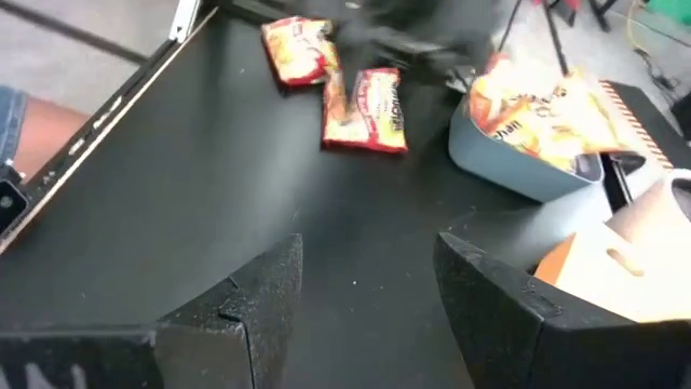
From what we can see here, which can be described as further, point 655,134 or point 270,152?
point 655,134

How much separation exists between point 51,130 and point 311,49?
32.0cm

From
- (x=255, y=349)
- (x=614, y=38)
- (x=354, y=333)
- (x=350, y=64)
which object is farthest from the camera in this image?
(x=614, y=38)

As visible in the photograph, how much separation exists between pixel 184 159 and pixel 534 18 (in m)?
3.54

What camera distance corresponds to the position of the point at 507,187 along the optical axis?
0.51 metres

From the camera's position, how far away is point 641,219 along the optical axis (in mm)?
406

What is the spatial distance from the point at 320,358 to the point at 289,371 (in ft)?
0.10

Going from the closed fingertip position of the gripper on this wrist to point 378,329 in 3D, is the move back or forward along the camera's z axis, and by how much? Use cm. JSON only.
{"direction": "forward", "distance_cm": 23.8}

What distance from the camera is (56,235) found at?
12.16 inches

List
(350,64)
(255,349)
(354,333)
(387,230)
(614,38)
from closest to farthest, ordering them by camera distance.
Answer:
(255,349) → (350,64) → (354,333) → (387,230) → (614,38)

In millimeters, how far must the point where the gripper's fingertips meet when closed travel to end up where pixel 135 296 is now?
278

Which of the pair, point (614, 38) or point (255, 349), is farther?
point (614, 38)

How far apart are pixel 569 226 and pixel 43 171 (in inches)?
25.34

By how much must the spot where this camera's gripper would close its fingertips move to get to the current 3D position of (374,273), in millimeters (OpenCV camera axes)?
(22, 65, 269)

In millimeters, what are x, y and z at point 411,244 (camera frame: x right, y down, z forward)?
(80, 57, 413)

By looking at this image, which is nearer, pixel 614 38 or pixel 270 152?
pixel 270 152

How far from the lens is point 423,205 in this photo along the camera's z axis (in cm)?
45.1

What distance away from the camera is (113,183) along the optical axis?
350 millimetres

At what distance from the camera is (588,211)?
1.783 feet

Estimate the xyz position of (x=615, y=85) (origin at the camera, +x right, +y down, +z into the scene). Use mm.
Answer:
(2156, -867, 2761)

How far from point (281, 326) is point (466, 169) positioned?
46.6 cm

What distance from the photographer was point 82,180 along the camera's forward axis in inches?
13.46

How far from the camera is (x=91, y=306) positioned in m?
0.29

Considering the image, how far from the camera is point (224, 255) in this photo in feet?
1.12

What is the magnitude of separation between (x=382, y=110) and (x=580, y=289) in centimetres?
31.1

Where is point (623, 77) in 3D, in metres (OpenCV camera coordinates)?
(2.322, -0.980, 2.893)

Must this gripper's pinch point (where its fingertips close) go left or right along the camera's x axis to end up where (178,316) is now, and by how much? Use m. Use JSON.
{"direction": "left", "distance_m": 0.040}
